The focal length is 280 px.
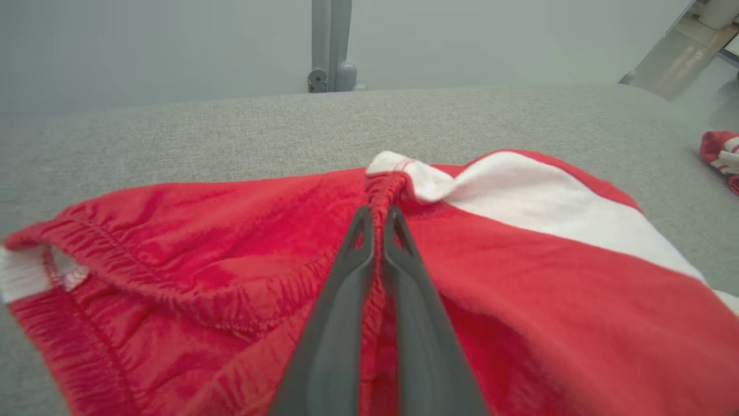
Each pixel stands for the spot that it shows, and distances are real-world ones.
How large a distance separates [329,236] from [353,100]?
129mm

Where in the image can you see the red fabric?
(231, 271)

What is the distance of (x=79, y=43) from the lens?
1.060 ft

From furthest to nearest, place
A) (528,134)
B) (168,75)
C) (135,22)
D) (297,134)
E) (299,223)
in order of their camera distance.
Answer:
1. (168,75)
2. (135,22)
3. (528,134)
4. (297,134)
5. (299,223)

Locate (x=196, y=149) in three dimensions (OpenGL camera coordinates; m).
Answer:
(-0.099, 0.029, -0.159)

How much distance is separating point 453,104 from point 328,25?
29.4 cm

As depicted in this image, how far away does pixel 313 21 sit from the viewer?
42.2 cm

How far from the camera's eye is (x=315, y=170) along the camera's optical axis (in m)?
0.161

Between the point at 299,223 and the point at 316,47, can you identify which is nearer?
the point at 299,223

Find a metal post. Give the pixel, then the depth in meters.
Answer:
[329,44], 0.449 meters

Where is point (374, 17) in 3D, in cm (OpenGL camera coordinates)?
(0.7, 27.7, -42.4)

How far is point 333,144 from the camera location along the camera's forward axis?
180mm

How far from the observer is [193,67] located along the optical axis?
0.403m

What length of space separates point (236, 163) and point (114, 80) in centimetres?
37.9

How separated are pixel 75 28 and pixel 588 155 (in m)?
0.567

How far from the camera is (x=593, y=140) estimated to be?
0.255m

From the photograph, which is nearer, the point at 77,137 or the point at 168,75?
the point at 77,137

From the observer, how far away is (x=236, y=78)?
17.36 inches

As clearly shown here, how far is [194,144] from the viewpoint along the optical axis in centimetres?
16.1
